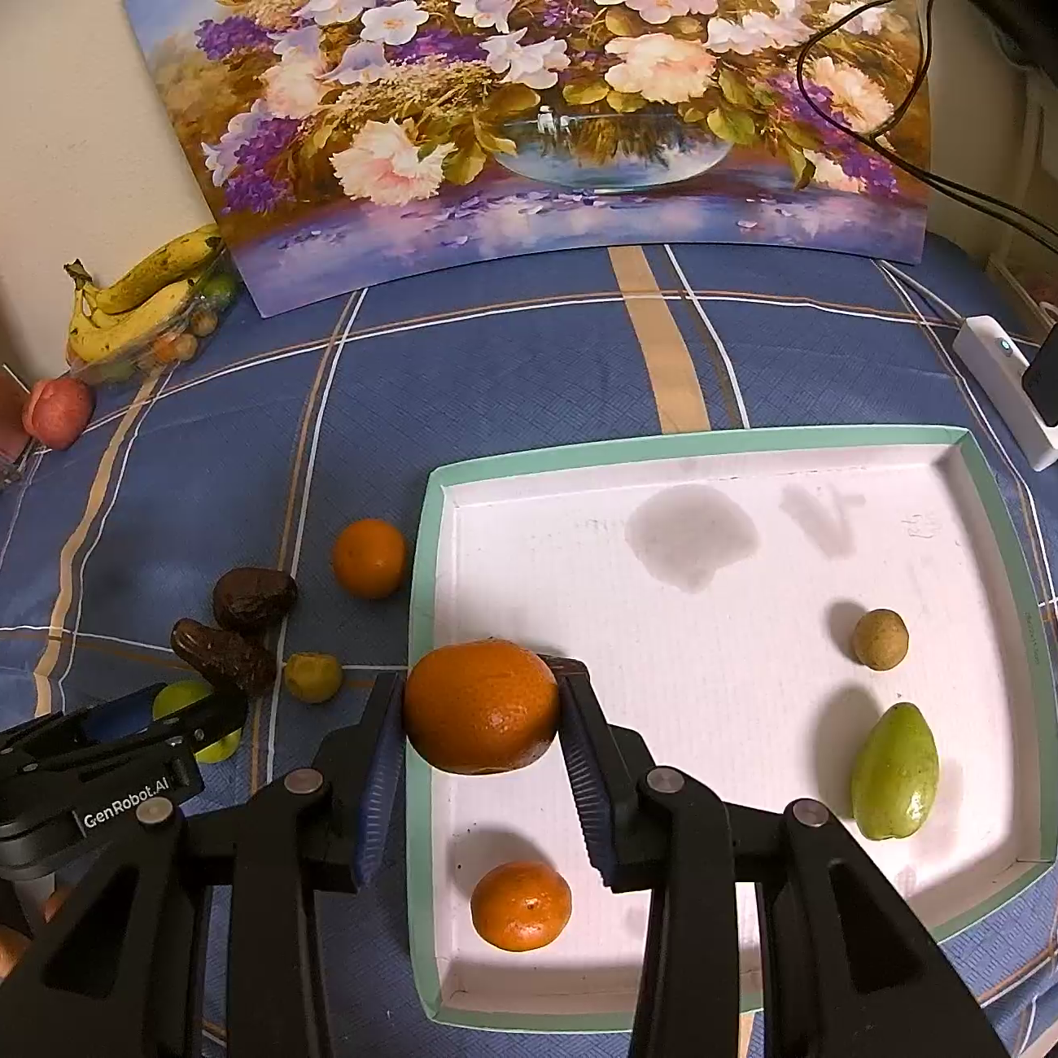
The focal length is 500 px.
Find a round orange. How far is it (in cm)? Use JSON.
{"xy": [368, 560], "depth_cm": 21.2}
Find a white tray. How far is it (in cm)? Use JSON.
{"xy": [739, 684], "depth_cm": 17.6}
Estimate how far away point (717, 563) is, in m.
0.199
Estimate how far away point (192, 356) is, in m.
0.376
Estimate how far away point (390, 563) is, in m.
0.213
